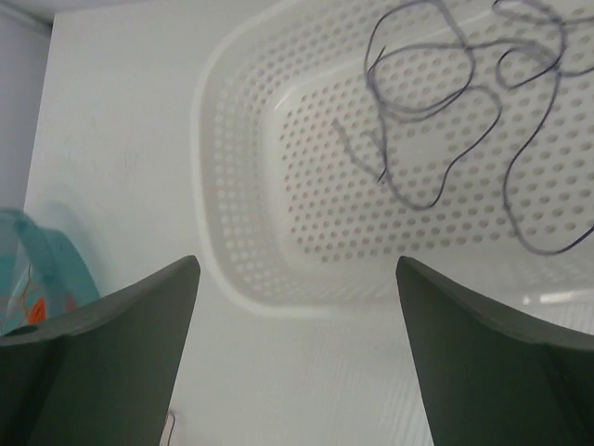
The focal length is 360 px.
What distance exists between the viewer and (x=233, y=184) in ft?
1.12

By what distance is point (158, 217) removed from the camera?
0.46m

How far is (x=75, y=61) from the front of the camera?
1.910 feet

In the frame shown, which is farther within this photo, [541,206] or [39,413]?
[541,206]

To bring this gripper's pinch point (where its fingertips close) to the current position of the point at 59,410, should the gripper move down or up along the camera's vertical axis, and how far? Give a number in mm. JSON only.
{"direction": "down", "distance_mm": 17}

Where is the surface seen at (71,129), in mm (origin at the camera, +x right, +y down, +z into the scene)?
(-368, -153, 575)

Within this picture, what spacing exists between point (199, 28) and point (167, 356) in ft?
1.48

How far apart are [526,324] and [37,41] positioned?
868 mm

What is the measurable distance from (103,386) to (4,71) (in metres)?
0.79

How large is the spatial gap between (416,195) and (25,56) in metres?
0.74

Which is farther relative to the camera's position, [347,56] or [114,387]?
[347,56]

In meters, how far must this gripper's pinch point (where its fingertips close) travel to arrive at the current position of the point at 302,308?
0.12

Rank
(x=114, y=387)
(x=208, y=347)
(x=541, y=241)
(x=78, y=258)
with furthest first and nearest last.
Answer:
(x=78, y=258) → (x=208, y=347) → (x=541, y=241) → (x=114, y=387)

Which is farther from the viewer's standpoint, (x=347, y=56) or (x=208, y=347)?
(x=208, y=347)

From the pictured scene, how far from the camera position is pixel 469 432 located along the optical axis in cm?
8.9

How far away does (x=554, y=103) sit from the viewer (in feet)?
0.88

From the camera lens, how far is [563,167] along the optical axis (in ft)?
0.86

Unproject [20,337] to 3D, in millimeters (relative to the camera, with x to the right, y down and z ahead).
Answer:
(-52, 21, 66)

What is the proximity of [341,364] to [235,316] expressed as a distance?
0.421ft

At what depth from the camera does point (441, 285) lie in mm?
110

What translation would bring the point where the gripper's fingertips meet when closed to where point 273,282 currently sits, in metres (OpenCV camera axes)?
(-0.023, 0.033, 0.173)

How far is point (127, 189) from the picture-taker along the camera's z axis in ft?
1.63

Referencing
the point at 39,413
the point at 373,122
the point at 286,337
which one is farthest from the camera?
the point at 286,337

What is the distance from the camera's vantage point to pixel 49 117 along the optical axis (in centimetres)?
60.9

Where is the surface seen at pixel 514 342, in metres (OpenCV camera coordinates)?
(0.041, 0.023, 0.069)

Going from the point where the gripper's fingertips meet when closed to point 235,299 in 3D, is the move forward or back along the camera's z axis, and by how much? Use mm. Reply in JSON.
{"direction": "forward", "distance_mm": 138}

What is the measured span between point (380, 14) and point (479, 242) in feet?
0.66
